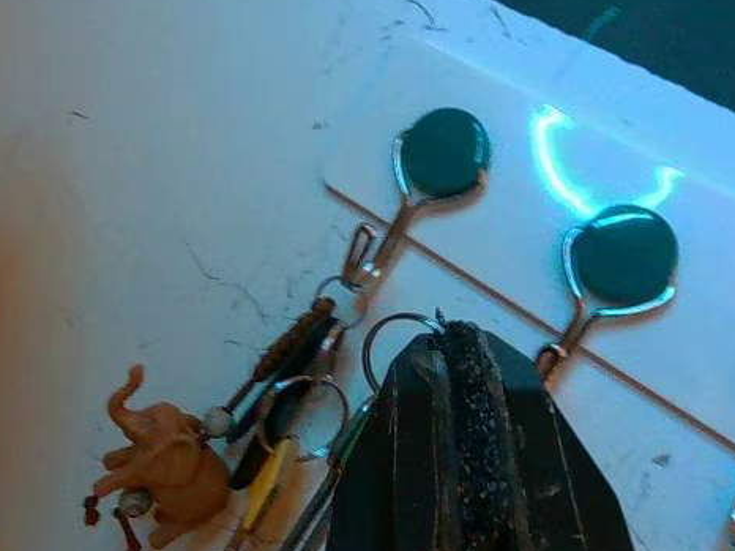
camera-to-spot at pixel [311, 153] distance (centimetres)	15.2
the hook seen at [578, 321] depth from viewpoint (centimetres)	12.4
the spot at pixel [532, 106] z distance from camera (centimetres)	13.7
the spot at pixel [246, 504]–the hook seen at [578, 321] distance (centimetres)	8.0
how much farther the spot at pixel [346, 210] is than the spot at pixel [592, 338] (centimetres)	2.4
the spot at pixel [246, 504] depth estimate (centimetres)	13.7
